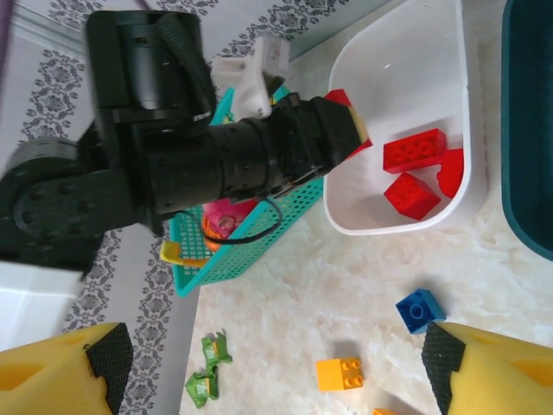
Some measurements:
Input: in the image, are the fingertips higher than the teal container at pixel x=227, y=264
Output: No.
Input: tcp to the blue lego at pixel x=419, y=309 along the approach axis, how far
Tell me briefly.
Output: Looks like 18.4 cm.
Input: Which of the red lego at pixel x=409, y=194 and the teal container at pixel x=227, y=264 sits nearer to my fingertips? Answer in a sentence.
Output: I'd say the red lego.
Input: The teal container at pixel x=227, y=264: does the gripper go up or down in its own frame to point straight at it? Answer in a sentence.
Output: The gripper should go down.
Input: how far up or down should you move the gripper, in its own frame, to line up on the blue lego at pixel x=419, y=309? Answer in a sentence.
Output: It's 15.5 cm down.
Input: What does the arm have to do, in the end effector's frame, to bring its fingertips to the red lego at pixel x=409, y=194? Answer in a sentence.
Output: Go 13.2 cm right, 5.9 cm down and 24.0 cm forward.
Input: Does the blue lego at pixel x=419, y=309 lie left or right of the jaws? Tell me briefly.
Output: My answer: right.
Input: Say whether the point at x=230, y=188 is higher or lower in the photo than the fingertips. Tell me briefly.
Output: The point at x=230, y=188 is higher in the photo.
